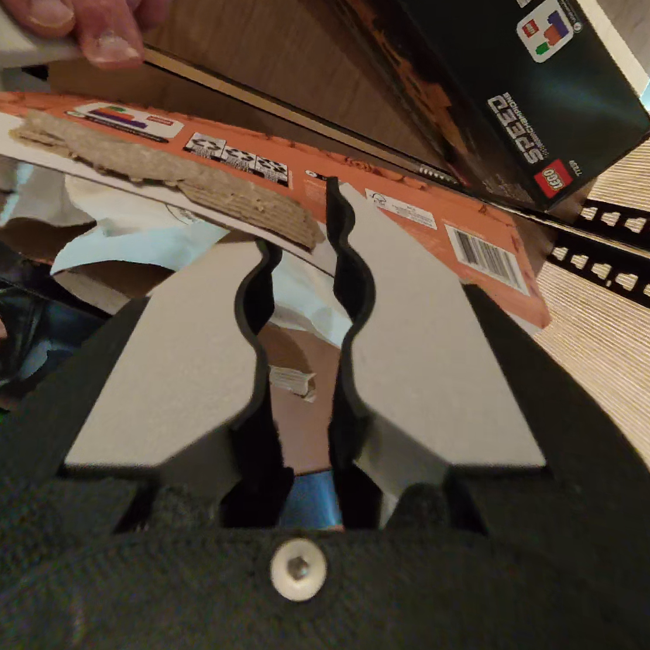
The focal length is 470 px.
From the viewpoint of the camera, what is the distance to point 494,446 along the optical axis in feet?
0.23

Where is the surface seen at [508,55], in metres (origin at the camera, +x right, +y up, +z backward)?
(0.115, 0.169, -0.274)

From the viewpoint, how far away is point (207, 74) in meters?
0.38

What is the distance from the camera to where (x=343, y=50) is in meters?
0.38

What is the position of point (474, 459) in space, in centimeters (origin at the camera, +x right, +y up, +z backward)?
(2.0, -1.7, -6.9)

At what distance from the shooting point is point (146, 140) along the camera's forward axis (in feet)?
0.39

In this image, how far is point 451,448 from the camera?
0.07 meters

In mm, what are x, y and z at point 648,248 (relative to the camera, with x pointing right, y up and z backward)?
(258, 64, -384)

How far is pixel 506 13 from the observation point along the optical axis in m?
0.26

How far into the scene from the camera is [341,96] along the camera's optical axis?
1.314 feet

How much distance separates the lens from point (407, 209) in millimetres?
176

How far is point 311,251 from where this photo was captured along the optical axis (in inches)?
4.65

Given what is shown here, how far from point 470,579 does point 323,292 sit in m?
0.10
